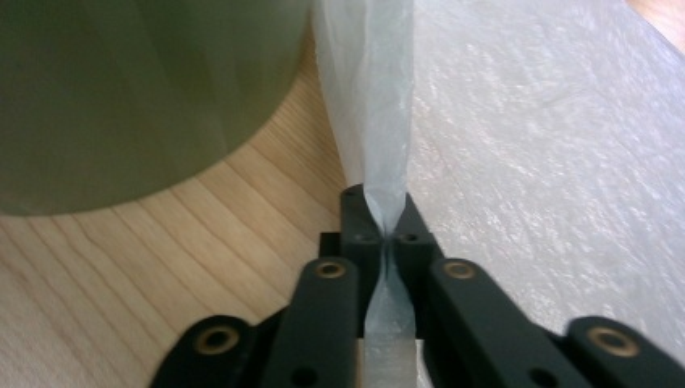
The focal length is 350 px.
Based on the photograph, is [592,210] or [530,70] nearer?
[592,210]

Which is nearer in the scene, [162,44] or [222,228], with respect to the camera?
[162,44]

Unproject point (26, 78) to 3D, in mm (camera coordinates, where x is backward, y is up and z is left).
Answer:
(-66, 22, 60)

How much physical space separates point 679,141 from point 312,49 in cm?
15.2

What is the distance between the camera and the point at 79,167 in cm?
9.1

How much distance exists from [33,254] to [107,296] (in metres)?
0.026

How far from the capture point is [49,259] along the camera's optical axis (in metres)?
0.101

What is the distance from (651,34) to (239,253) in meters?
0.216

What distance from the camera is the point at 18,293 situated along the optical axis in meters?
0.096

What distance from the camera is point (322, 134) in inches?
5.16

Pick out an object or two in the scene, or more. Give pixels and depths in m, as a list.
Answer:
- pot (138, 89): 0.081 m
- bag (372, 104): 0.093 m

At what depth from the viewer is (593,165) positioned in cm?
12.5

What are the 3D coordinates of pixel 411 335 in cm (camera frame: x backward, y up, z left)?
(-7.7, -3.1, -1.5)

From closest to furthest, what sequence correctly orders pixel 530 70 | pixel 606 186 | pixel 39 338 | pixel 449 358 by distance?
pixel 449 358 < pixel 39 338 < pixel 606 186 < pixel 530 70

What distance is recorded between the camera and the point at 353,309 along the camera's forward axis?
5.9cm

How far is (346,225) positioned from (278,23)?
6.4 cm

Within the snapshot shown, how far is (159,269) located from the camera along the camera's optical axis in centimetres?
10.3

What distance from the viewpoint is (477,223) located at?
0.338 ft
